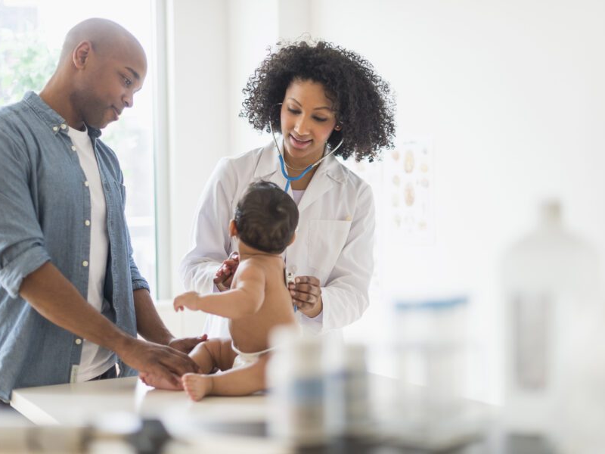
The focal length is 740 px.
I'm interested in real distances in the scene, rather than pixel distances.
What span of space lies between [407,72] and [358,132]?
1381 millimetres

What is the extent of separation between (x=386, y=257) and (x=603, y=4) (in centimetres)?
154

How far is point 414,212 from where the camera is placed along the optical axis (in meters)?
3.52

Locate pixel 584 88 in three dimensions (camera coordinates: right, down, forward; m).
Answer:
(1.04, -0.51, 2.74)

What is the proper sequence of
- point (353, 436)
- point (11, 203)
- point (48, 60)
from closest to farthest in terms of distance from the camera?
1. point (353, 436)
2. point (11, 203)
3. point (48, 60)

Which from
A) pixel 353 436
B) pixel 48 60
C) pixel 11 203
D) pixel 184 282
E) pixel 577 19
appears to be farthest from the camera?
pixel 48 60

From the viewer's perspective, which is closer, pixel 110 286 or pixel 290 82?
pixel 110 286

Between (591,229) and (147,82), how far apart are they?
2946 mm

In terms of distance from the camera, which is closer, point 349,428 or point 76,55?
point 349,428

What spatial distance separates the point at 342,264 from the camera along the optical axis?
2185 millimetres

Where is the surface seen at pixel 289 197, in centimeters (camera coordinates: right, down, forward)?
(-3, -6, 164)

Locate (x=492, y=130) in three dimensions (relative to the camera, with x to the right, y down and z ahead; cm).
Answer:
(80, -40, 312)

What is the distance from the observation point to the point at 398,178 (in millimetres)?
3606

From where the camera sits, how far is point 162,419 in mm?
1116

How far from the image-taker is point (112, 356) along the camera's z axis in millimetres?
1915

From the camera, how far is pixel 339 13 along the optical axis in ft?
13.3

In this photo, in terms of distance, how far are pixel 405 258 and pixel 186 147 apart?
170cm

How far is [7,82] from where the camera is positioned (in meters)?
4.13

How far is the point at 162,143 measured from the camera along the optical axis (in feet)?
15.2

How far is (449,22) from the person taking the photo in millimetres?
3338

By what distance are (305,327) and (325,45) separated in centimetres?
89

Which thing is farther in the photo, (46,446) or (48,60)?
(48,60)

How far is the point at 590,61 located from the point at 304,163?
4.02 feet
